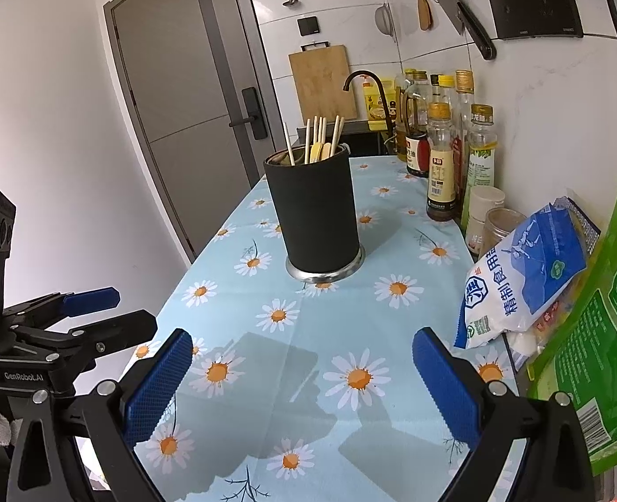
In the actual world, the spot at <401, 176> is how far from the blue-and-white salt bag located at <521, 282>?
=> approx 46.5 centimetres
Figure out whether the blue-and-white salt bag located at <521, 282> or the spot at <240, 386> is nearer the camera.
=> The blue-and-white salt bag located at <521, 282> is closer to the camera.
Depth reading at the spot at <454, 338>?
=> Roughly 25.3 centimetres from the viewpoint.
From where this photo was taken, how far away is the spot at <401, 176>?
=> It's roughly 62.5 centimetres from the lens.
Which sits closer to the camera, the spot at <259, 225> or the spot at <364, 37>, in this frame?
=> Closer: the spot at <259, 225>
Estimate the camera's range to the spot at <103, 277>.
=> The spot at <103, 277> sits about 121.4 centimetres away.
